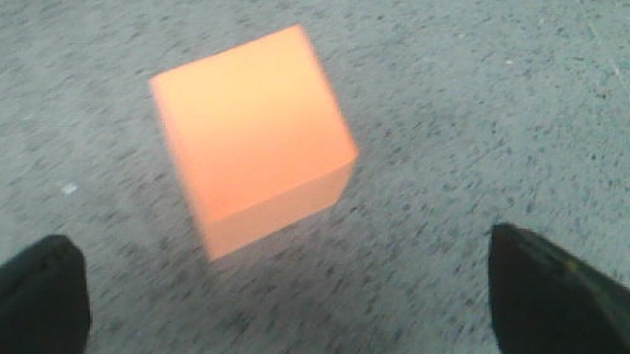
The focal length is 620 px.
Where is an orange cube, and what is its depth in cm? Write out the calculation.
Position in the image: (264, 151)
Endpoints: (178, 170), (339, 108)
Apparent span = √((339 - 178)² + (170 - 108)²) = 173 px
Real span ≈ 6.3 cm
Depth = focal length · real span / apparent span = 620 · 6.3 / 173 = 22.6 cm
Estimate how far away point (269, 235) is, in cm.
27.1
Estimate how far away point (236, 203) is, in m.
0.212
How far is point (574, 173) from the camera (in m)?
0.295
